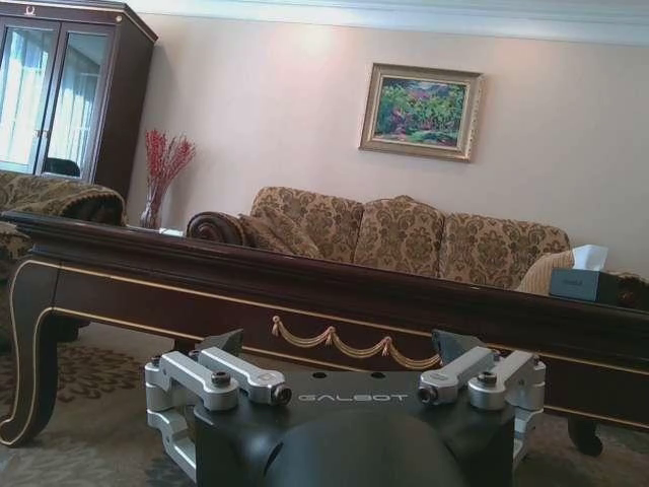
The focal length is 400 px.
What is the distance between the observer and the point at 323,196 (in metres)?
2.664

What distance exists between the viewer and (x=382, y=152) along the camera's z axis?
287.1 cm

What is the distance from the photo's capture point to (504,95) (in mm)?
2772

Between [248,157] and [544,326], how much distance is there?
103.45 inches

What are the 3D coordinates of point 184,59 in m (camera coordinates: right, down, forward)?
(-1.083, -1.486, 3.144)

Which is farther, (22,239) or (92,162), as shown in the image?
(92,162)

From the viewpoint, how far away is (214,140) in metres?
3.064

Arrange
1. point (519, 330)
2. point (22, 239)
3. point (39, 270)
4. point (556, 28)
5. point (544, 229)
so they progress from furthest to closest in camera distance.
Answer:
point (556, 28), point (544, 229), point (22, 239), point (39, 270), point (519, 330)

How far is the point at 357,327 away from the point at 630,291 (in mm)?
1637

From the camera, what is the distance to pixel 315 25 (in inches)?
118.28

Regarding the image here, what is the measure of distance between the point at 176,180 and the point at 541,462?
285.4 centimetres

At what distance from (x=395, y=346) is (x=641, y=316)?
0.411 m

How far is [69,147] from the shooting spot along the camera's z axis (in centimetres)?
284.5

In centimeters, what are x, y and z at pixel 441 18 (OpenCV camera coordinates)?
(88.8, -165.3, 286.7)

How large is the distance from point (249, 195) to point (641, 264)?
2.709m

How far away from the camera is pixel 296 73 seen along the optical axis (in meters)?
3.002

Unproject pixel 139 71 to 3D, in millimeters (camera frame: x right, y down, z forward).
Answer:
(-1390, -1341, 3033)

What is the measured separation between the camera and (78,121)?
2845 millimetres

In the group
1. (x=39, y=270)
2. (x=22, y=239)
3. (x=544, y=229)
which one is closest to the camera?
(x=39, y=270)

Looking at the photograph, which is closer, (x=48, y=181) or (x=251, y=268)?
(x=251, y=268)

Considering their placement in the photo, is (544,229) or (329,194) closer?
(544,229)

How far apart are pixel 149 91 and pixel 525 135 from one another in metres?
2.872

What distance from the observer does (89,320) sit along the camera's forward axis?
0.837 metres
